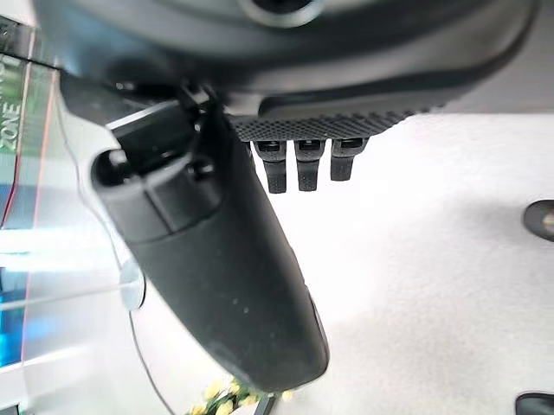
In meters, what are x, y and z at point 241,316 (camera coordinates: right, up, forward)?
(-0.010, -0.030, 0.076)

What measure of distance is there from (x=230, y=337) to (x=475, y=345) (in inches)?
21.97

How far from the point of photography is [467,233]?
1.521ft

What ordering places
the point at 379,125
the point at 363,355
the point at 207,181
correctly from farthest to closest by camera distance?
the point at 363,355
the point at 379,125
the point at 207,181

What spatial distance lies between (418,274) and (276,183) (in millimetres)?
466

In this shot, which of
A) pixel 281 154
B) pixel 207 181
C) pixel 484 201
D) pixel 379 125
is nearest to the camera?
pixel 207 181

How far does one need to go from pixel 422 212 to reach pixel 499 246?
0.129 meters

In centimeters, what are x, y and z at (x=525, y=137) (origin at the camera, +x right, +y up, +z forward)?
(40.0, 12.4, 41.3)

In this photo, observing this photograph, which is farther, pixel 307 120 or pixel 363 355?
pixel 363 355

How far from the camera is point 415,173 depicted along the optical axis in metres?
0.515

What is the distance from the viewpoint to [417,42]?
0.052 m

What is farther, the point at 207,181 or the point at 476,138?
the point at 476,138

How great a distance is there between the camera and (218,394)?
55.3 centimetres

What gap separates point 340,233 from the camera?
0.611 metres

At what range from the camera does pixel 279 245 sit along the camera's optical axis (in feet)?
0.253

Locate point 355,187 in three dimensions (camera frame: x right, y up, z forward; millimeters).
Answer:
(180, 62, 590)

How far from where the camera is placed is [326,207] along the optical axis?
63.4cm

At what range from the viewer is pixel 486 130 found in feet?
1.460

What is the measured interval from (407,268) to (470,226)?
0.135 m

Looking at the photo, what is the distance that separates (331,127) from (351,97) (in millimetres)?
19

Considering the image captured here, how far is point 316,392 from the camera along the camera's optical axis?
2.093ft

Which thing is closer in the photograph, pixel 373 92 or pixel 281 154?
pixel 373 92

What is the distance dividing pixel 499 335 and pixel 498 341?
11 mm
